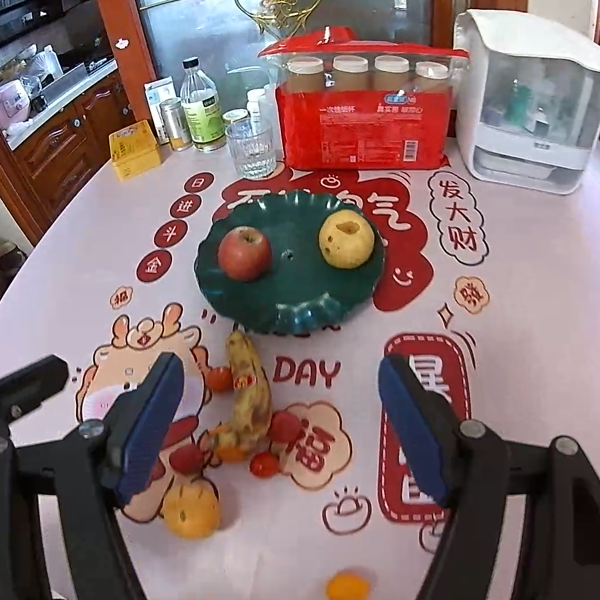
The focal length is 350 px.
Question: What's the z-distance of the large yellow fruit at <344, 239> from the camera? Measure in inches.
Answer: approximately 15.9 in

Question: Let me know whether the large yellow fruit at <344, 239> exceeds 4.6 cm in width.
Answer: yes

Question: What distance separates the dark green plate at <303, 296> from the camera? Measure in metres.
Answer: approximately 0.419 m

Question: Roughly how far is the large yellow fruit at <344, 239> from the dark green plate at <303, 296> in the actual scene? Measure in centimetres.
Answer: approximately 8.4 cm

